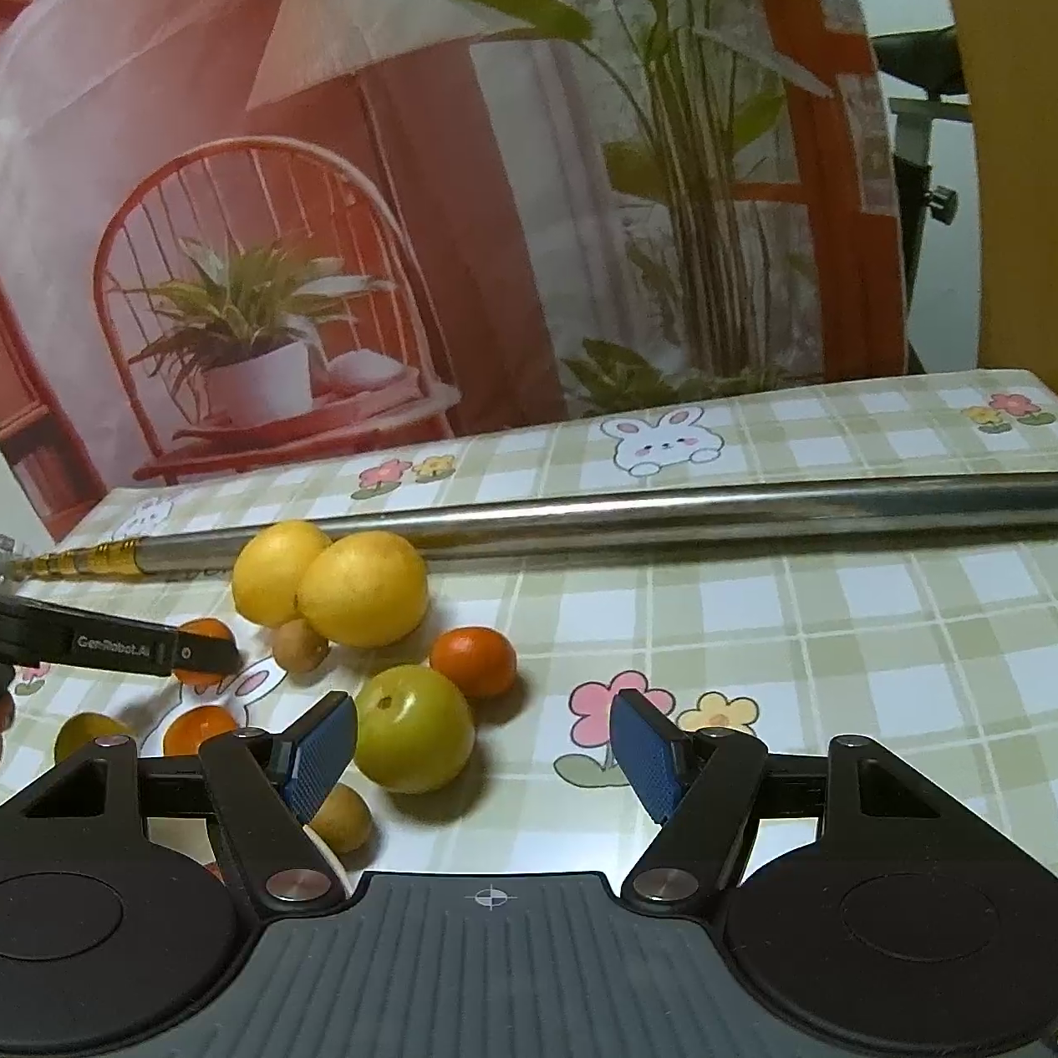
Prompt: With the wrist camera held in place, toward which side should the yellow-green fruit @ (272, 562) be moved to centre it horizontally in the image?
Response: right

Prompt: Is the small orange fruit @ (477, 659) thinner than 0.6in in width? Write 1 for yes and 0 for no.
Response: 0

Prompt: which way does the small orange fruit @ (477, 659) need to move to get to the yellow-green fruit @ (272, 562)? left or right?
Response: left

